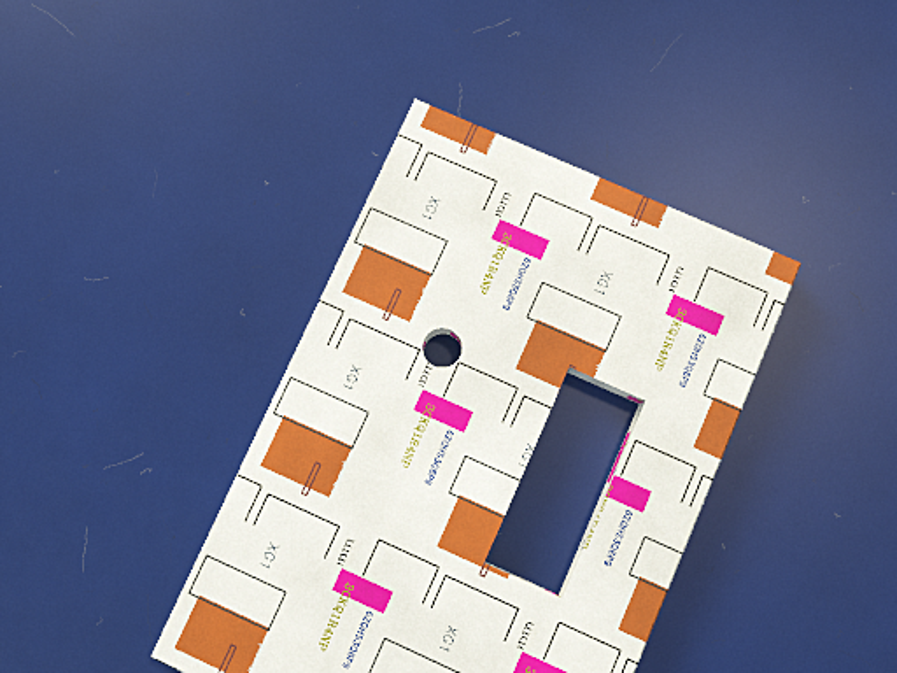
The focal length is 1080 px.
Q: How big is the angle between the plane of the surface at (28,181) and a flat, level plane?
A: 0 degrees
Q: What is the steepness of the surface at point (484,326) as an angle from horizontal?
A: 0 degrees
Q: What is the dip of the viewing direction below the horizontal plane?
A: 81 degrees
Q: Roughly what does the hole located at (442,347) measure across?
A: 1.2 centimetres
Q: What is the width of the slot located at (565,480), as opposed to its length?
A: 2.4 centimetres
